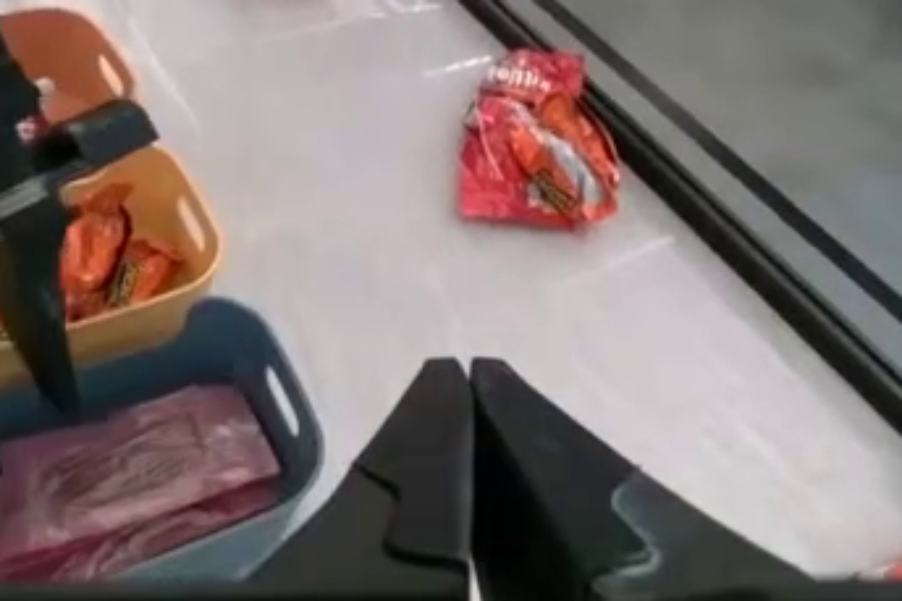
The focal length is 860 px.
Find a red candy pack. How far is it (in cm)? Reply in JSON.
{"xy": [538, 153], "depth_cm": 51.5}
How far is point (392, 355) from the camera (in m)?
0.439
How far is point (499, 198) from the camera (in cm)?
51.8
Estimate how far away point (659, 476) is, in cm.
41.8
